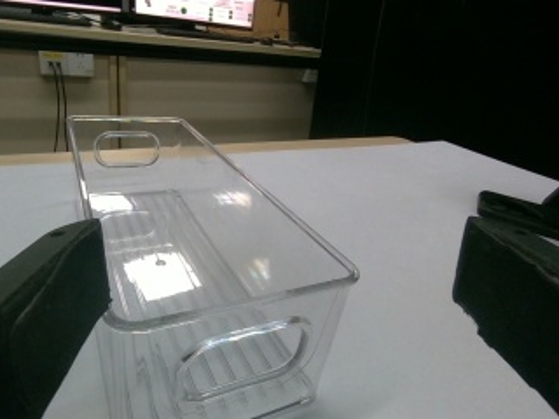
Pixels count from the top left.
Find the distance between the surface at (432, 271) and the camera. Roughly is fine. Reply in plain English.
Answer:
Estimated at 32 cm.
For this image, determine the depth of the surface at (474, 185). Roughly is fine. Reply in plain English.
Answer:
Maybe 53 cm.
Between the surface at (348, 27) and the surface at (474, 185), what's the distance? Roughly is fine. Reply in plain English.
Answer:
Roughly 114 cm in a straight line.
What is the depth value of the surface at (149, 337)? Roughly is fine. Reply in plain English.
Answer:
Maybe 12 cm.
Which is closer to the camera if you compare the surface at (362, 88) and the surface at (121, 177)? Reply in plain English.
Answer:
Closer: the surface at (121, 177)
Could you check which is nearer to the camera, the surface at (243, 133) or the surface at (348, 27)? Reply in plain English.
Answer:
Looks like the surface at (348, 27).
